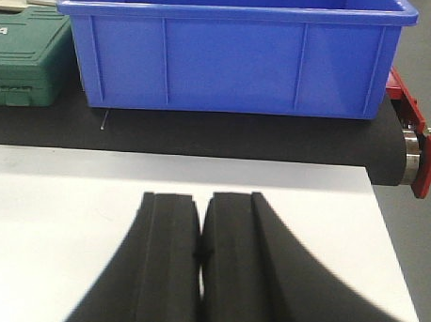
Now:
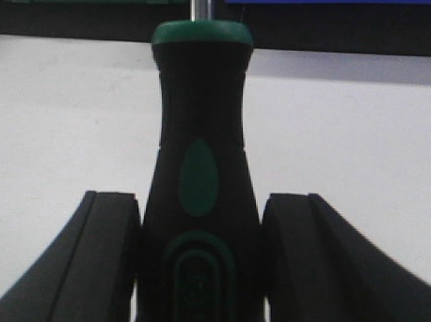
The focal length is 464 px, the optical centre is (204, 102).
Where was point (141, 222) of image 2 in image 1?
on the gripper
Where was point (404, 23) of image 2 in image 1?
[251, 132]
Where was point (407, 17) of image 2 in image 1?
[254, 126]
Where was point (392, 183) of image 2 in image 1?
hidden
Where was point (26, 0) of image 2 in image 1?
out of view
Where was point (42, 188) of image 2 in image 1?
out of view
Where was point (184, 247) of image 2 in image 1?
moved
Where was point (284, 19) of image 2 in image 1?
[145, 124]
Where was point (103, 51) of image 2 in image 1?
out of view
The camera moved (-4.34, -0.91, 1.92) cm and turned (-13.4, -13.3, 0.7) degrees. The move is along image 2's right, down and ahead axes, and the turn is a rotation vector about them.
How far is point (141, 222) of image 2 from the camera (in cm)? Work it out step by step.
In image 1: it moves with the camera, so can't triangulate
Depth by eye ~ 10.2 cm
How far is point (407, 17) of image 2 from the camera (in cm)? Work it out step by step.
In image 1: (254, 126)
Lens distortion: small
Corrected for the turn = (254, 126) rotated by (13.4, 13.3, -0.7) degrees = (370, 13)
Shift in x = 370 - 407 = -37 px
Pixels from centre = 370 - 204 = 166 px
Depth = (focal length * move right - pixels from centre * move ahead) / shift = (464 * (-4.34) - 166 * 1.92) / (-37) = (-2013.76 - 318.72) / (-37) = -2332.48 / (-37) = 63.0 cm
